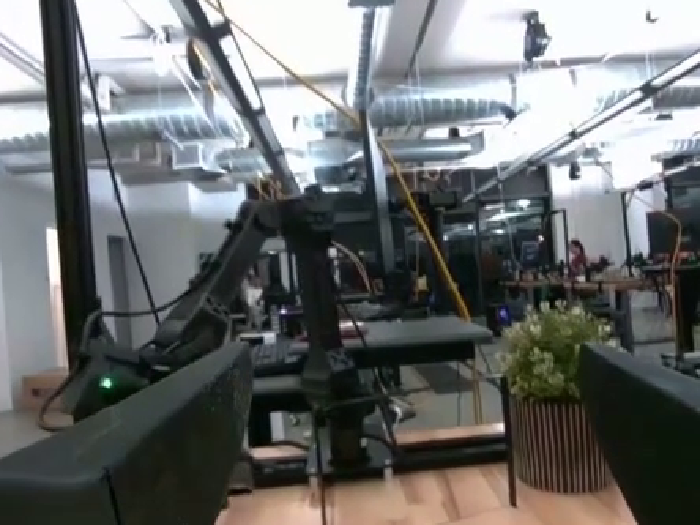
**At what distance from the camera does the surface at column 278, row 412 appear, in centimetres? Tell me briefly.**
The camera sees the surface at column 278, row 412 at a depth of 112.2 cm.

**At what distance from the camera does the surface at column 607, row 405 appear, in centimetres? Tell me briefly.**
The camera sees the surface at column 607, row 405 at a depth of 9.4 cm.

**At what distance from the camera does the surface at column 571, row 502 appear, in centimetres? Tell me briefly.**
The camera sees the surface at column 571, row 502 at a depth of 59.9 cm.

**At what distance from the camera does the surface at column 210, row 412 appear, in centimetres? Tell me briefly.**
The camera sees the surface at column 210, row 412 at a depth of 8.4 cm.

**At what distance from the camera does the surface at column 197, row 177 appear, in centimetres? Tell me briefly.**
The camera sees the surface at column 197, row 177 at a depth of 517.2 cm.

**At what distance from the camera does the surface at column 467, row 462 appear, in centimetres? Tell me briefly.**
The camera sees the surface at column 467, row 462 at a depth of 75.2 cm.

